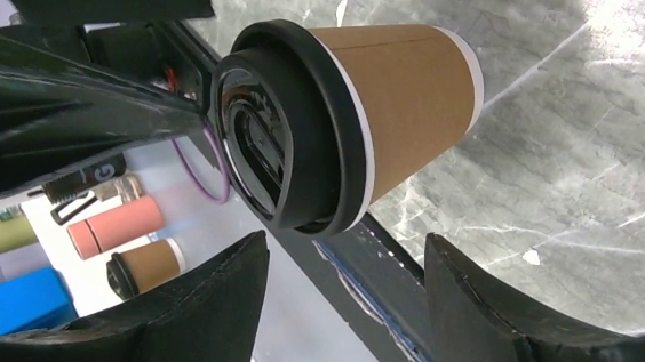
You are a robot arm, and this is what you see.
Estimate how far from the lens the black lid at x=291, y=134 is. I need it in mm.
145

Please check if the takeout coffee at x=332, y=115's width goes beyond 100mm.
nope

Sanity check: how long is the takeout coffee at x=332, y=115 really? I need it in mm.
112

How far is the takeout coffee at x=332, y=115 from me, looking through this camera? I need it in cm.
14.7

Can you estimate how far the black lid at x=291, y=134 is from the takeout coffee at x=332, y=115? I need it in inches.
0.6

